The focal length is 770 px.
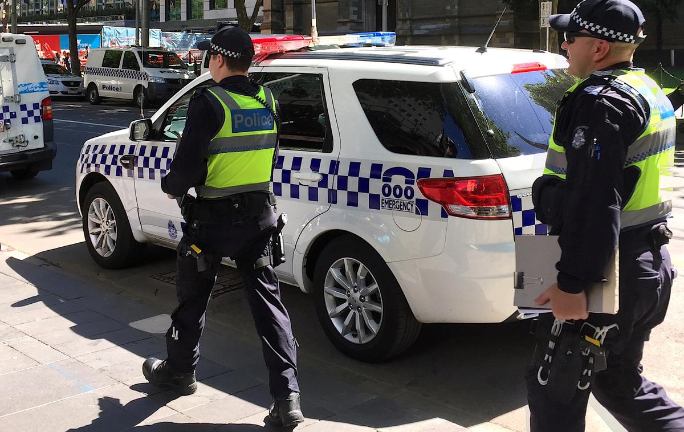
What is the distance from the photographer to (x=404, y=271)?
13.5 feet

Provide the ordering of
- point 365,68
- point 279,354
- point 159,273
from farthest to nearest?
point 159,273, point 365,68, point 279,354

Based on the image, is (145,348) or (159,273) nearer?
(145,348)

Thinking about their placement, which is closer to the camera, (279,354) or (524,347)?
(279,354)

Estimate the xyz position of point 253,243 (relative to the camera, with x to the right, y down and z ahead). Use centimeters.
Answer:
(-41, 13, 364)

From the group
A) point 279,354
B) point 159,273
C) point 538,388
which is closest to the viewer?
point 538,388

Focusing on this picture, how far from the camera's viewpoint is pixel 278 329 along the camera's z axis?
11.8ft

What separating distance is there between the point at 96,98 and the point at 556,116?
85.6 ft

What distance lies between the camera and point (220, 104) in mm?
3506

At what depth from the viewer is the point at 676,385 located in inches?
163

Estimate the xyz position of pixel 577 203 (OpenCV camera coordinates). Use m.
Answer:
(0.72, -0.04, 2.38)

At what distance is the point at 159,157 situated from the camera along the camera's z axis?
5.54 metres

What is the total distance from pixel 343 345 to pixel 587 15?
2583mm

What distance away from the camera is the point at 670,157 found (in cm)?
261

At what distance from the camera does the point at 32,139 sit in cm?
1016

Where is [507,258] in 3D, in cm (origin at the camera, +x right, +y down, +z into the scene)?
(83, 21, 391)

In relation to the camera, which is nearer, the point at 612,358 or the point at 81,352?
the point at 612,358

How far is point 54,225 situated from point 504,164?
5.89 meters

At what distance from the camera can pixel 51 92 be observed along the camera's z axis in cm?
2866

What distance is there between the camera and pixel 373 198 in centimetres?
423

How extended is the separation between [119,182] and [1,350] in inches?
72.2

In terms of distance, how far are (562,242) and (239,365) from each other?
2.48 m

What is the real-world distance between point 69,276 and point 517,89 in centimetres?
394
